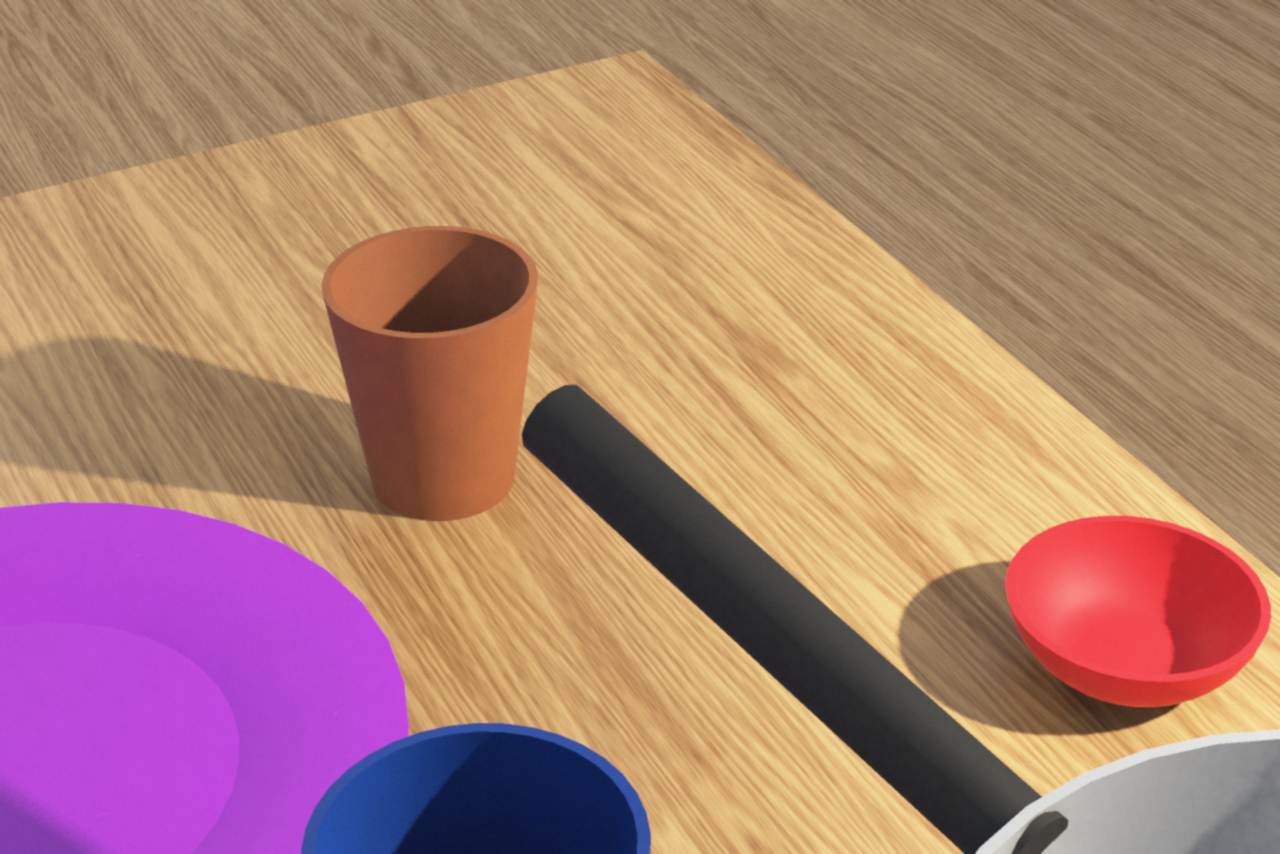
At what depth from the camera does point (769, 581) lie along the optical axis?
0.539 meters

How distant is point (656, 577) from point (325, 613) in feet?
0.368

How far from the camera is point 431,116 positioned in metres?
1.024

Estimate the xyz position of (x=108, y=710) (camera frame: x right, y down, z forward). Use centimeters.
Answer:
(-16.4, 8.8, 68.9)

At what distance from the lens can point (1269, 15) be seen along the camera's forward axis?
268.9 cm

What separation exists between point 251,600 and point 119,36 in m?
2.058

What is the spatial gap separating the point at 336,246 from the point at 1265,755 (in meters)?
0.514

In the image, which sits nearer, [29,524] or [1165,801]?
[1165,801]

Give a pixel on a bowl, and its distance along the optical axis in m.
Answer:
[1136,609], 0.726 m

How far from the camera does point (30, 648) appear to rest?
713mm

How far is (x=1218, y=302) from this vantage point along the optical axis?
2153mm

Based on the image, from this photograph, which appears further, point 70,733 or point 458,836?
point 70,733

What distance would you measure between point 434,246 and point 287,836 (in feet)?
0.757

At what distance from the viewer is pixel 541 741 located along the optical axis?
521 mm

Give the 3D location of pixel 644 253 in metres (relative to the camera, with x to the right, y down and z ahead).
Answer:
(0.002, -0.072, 0.922)

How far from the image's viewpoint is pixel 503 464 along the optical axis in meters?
0.772

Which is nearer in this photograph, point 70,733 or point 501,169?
point 70,733

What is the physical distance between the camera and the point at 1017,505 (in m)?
0.780
